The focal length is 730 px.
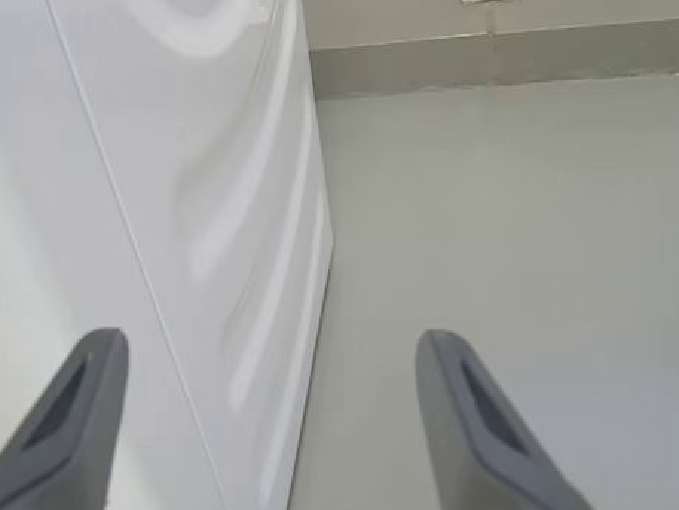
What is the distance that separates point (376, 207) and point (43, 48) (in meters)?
0.59

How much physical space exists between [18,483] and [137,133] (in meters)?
0.20

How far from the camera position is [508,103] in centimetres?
90.7

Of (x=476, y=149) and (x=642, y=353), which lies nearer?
(x=642, y=353)

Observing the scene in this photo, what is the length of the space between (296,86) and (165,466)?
329 millimetres

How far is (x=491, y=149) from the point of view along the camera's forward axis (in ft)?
2.74

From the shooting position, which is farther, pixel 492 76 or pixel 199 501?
pixel 492 76

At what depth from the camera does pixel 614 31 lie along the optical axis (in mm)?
869

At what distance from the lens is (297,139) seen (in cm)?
53.8

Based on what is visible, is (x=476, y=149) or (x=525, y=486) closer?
(x=525, y=486)

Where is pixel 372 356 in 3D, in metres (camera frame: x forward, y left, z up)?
(0.614, -0.026, -0.086)

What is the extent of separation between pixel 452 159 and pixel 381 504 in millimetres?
429

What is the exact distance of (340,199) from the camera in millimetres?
786

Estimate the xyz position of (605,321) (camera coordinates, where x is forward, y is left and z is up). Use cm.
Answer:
(62.5, -21.5, -5.6)

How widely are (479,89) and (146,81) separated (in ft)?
2.39

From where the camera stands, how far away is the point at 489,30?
880 millimetres

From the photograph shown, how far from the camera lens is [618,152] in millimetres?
809

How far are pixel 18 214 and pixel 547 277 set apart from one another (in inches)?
21.83

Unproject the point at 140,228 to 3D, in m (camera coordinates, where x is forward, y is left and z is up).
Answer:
(0.260, 0.073, 0.009)

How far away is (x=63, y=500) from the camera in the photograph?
75 mm

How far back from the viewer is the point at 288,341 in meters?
0.50

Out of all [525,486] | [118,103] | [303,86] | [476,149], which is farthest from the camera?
[476,149]

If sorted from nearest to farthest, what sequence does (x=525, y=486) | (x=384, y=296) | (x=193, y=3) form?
(x=525, y=486)
(x=193, y=3)
(x=384, y=296)
